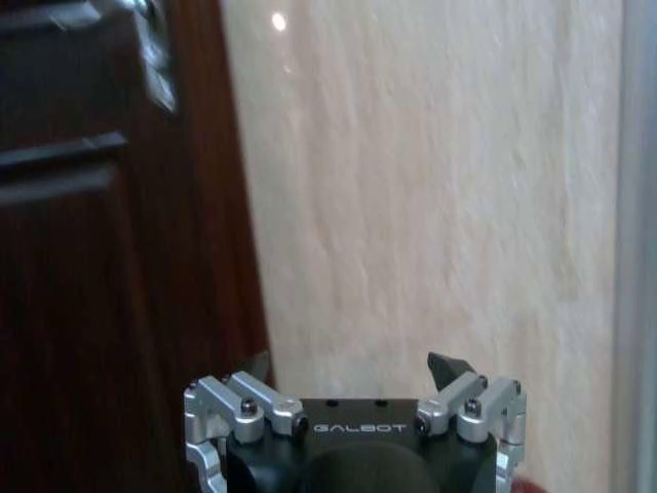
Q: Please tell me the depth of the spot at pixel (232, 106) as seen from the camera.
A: 15.4 in
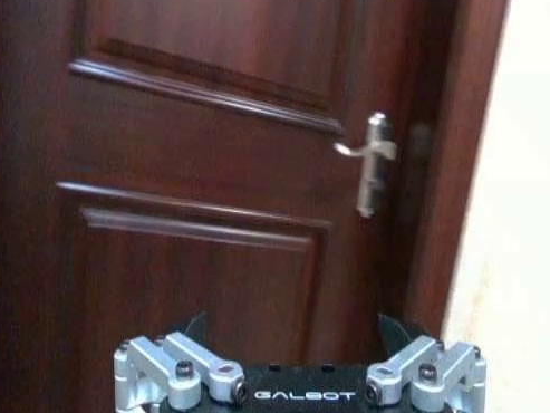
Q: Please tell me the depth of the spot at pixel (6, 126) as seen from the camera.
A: 19.5 in
